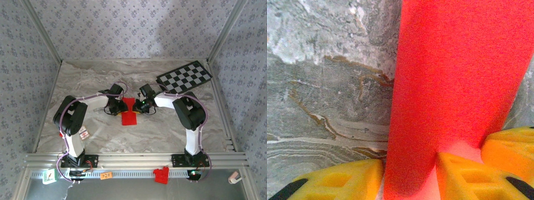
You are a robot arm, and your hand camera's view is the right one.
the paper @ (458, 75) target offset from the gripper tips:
right: 2.6 centimeters, up: 4.9 centimeters, forward: 0.7 centimeters
